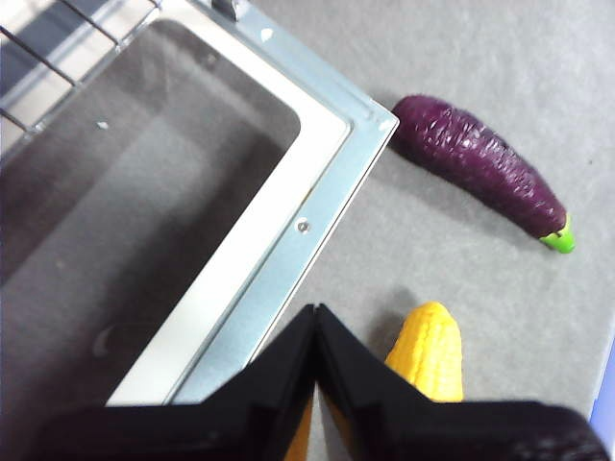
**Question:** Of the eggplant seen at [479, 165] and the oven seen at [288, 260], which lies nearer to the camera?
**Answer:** the oven

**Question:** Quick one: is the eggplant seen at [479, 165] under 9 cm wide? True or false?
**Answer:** true

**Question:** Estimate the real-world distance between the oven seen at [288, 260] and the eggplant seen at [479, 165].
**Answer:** 0.154 m

